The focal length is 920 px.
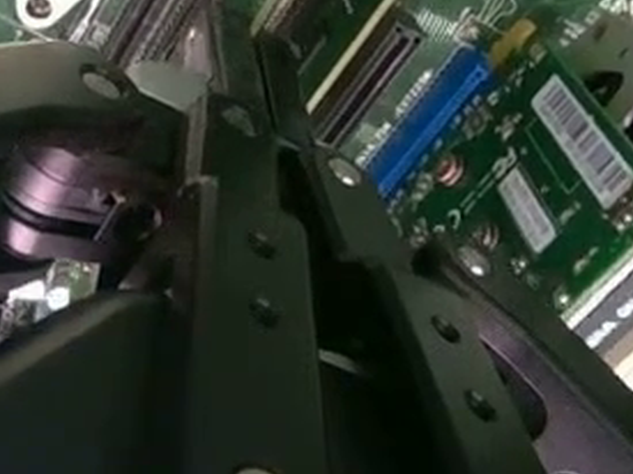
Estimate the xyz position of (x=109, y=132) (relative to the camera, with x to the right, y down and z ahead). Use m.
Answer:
(-0.026, -0.013, 0.113)

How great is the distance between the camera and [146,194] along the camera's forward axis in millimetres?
119

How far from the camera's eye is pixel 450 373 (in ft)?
0.316

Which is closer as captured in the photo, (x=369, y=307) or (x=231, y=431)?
(x=231, y=431)

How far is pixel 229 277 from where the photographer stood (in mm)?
92

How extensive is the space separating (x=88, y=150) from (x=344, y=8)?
0.076 metres

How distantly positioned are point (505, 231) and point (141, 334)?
97 mm

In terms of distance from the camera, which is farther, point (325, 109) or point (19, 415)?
point (325, 109)

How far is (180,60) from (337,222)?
8.2cm

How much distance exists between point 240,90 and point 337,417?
61 millimetres

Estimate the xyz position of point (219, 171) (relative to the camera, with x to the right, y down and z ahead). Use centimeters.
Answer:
(-1.2, -0.8, 11.3)

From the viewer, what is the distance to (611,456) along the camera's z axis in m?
0.110

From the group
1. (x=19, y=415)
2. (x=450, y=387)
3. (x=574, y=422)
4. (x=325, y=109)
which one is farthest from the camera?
(x=325, y=109)

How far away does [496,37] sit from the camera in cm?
19.9

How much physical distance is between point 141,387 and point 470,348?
38 mm

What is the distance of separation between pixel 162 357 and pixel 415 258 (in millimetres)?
53

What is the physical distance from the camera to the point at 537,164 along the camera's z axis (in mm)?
169

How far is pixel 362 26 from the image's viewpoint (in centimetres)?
16.2

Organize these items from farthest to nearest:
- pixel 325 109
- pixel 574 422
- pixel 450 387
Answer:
pixel 325 109 > pixel 574 422 > pixel 450 387

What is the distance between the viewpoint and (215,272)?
0.092 m

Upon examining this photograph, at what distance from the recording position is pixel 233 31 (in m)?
0.157

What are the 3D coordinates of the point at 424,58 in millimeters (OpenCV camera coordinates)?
(23, -39, 201)

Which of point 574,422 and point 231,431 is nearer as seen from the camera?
point 231,431
